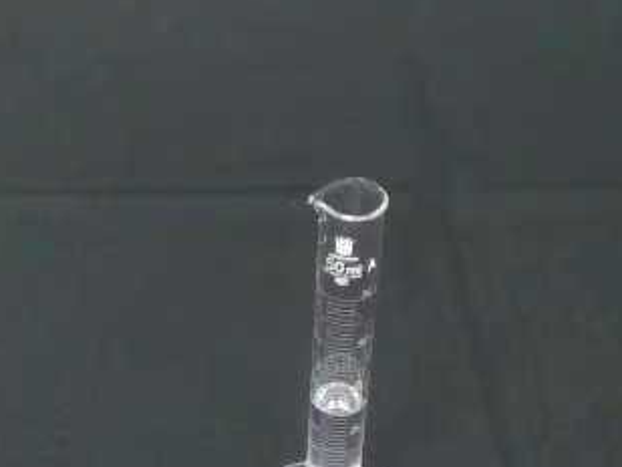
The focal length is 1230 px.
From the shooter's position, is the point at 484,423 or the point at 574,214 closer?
the point at 484,423

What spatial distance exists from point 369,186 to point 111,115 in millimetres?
413

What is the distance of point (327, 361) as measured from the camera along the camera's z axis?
53.2cm

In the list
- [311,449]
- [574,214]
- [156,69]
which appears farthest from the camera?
[156,69]

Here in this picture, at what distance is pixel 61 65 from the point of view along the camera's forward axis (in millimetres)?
911

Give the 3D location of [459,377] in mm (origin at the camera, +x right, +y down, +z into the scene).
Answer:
(82, 80, 684)

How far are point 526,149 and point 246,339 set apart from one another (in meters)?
0.266

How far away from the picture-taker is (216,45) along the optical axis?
0.941m

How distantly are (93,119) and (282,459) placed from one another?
33.1 centimetres

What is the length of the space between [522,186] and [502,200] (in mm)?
23

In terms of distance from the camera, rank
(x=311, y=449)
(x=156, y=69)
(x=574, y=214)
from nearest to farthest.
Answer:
1. (x=311, y=449)
2. (x=574, y=214)
3. (x=156, y=69)

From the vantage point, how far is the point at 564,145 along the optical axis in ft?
2.814

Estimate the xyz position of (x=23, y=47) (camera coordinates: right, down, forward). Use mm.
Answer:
(-219, -142, 928)

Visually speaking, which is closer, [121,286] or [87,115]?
[121,286]

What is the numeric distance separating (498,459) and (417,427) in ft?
0.146

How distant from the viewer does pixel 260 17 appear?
0.977 meters

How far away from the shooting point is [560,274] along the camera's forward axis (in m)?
0.755

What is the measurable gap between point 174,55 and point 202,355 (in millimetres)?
318

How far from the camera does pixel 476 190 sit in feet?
2.677

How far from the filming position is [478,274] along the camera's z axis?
0.751m

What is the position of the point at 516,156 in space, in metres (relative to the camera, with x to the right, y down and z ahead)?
(0.140, -0.053, 0.847)

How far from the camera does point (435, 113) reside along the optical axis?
88.1 centimetres

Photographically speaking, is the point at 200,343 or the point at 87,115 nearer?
the point at 200,343
